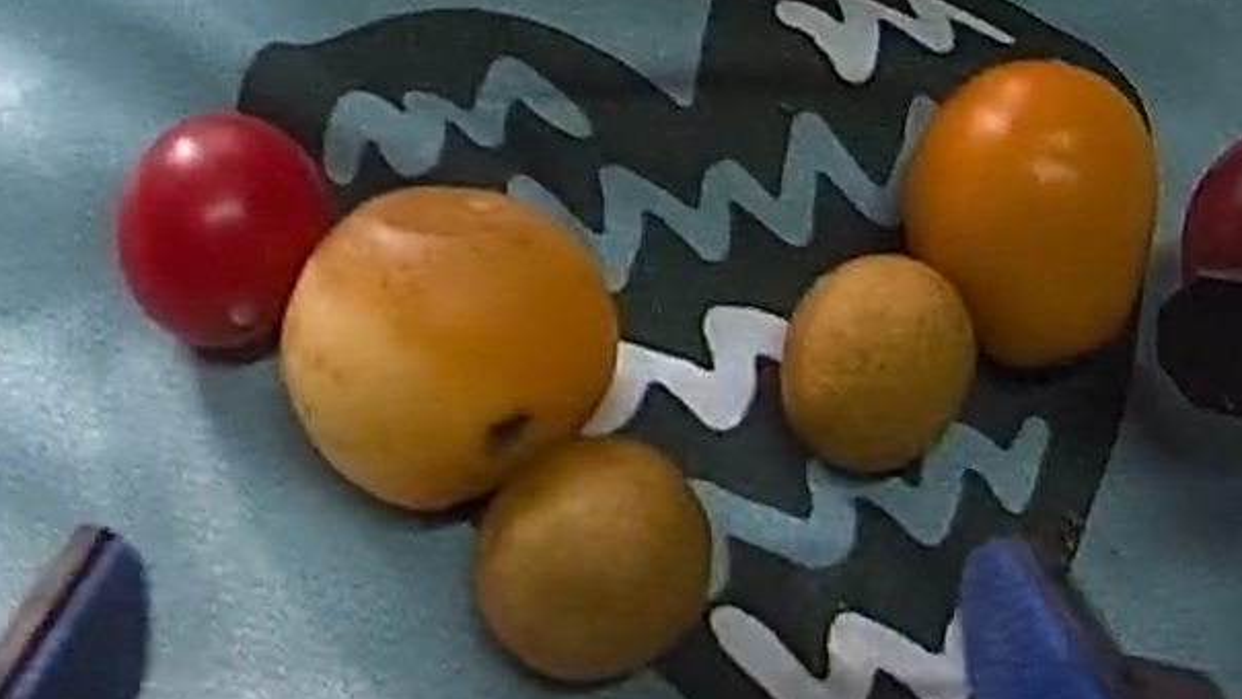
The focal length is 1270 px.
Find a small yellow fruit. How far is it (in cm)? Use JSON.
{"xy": [595, 560], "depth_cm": 12.9}
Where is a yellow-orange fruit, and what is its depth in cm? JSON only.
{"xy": [451, 342], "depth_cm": 13.7}
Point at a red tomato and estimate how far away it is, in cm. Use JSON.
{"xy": [216, 231], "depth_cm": 15.2}
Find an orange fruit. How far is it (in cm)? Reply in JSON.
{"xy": [1029, 208], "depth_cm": 15.6}
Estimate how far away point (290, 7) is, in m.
0.196
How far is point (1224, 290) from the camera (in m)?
0.136
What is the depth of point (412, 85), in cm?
19.0
